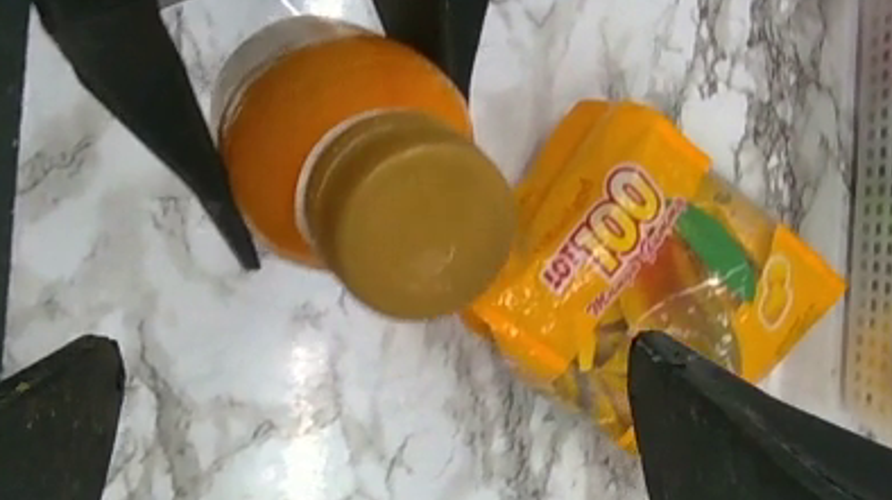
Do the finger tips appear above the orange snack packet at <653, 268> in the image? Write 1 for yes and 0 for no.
0
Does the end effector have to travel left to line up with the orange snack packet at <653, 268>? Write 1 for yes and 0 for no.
0
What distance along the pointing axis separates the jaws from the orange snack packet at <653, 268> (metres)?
Approx. 0.17 m
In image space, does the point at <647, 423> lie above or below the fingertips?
Below
